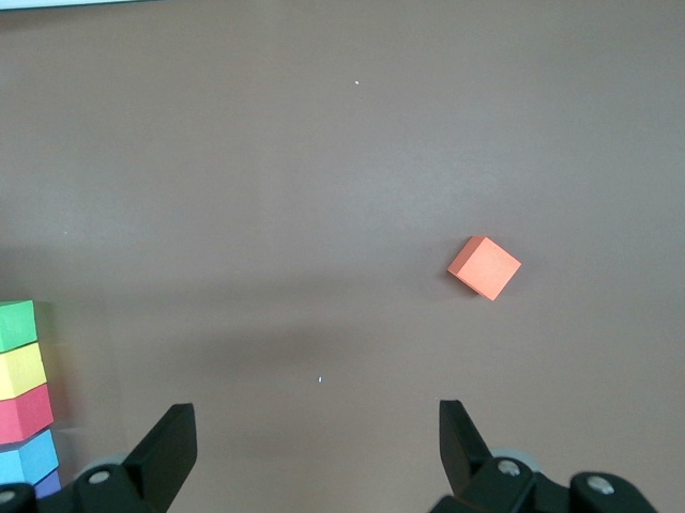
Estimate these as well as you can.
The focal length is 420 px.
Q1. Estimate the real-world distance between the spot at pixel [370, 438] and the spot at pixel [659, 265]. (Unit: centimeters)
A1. Somewhere around 48 cm.

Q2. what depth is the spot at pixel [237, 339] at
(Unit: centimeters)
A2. 61 cm from the camera.

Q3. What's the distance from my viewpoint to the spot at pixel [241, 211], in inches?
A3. 23 in, roughly.

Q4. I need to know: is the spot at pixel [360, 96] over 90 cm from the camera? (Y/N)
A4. N.

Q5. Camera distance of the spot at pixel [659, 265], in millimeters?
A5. It's roughly 583 mm from the lens.

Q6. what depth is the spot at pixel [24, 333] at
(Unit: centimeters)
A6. That's 59 cm.

